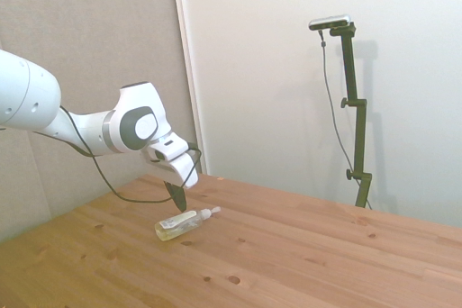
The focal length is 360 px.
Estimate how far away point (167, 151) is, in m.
0.791
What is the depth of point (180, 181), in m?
0.818
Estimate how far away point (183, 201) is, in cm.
90.9
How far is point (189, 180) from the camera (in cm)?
80.7
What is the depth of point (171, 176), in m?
0.845
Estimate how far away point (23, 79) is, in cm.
51.7
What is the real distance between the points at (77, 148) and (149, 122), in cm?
17.1
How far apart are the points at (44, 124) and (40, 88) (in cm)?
6.6
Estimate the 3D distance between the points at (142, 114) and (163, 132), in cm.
9.6
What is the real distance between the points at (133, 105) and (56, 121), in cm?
15.2
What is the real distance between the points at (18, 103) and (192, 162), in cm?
39.3
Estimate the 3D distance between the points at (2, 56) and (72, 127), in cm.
25.5
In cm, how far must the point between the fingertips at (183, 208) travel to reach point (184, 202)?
2.4
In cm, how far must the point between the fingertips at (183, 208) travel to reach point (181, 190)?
6.0
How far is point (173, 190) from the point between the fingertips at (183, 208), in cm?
6.5
